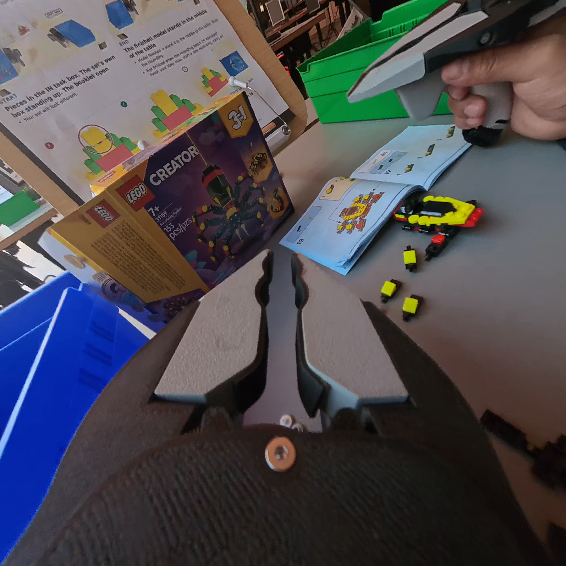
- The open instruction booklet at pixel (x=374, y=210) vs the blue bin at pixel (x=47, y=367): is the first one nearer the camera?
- Nope
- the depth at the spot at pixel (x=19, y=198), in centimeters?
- Roughly 138.8cm
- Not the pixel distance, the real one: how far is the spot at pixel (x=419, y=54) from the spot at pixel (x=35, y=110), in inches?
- Roughly 13.8in
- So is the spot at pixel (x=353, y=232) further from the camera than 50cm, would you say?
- Nope
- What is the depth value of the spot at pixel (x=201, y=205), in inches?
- Roughly 9.3in
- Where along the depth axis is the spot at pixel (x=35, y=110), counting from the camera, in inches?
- Roughly 9.7in
